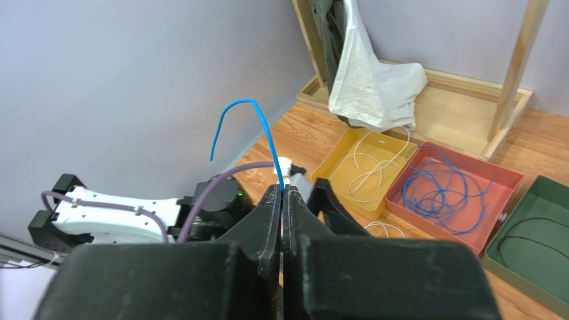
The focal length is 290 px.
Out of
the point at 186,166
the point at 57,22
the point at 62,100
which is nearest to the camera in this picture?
the point at 57,22

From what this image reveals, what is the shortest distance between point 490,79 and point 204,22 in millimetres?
728

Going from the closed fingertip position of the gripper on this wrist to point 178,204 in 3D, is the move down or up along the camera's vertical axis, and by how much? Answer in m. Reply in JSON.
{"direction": "down", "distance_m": 0.051}

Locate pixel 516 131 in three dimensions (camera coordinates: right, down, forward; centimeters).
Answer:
(55.3, -6.4, 66.6)

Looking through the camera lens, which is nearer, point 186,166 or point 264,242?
point 264,242

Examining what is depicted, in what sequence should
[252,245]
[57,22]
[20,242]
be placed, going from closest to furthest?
1. [252,245]
2. [57,22]
3. [20,242]

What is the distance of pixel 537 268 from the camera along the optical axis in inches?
19.96

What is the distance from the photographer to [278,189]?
13.1 cm

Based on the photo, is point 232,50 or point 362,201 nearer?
point 362,201

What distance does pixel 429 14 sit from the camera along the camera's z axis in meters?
0.69

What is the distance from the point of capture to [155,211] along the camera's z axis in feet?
1.38

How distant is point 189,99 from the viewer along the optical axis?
0.77m

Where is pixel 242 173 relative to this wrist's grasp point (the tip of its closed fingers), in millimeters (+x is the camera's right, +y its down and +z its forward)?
(-120, 27, 743)

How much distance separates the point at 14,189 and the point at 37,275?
1.165 feet

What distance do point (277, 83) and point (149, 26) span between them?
416mm

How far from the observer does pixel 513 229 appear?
0.55 m

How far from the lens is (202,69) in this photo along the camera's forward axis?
762 mm

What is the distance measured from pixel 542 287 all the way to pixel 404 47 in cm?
63.5

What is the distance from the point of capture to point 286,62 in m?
0.93

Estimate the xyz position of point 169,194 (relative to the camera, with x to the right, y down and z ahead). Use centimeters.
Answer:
(-33.2, 10.5, 85.4)

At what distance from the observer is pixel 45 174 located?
63.2 centimetres

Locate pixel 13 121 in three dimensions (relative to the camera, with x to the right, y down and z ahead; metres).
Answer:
(-0.527, -0.074, 0.559)

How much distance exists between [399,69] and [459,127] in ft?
0.76

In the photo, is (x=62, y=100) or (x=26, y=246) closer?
(x=62, y=100)

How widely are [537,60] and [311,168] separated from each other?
0.56m

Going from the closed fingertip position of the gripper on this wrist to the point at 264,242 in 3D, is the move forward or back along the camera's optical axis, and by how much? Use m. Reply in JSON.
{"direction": "back", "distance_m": 0.074}

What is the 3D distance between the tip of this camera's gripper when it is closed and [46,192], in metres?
0.45
